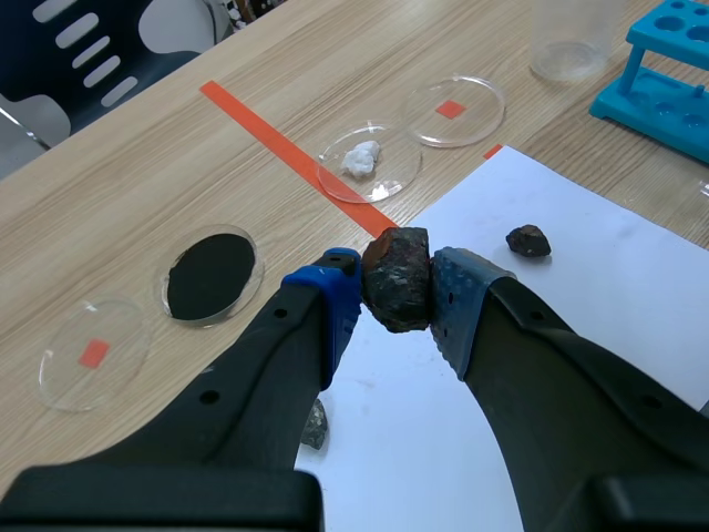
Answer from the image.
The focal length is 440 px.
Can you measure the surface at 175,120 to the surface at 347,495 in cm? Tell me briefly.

Straight line: 41.5cm.

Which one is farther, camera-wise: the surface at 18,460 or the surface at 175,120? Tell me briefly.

The surface at 175,120, I'd say.

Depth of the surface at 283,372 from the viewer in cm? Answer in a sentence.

Its depth is about 9.3cm.

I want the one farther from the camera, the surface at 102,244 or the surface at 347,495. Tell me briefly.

The surface at 102,244, by depth.

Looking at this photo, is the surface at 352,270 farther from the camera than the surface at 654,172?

nope

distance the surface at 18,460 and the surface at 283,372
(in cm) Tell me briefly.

Somewhere around 31.2cm.

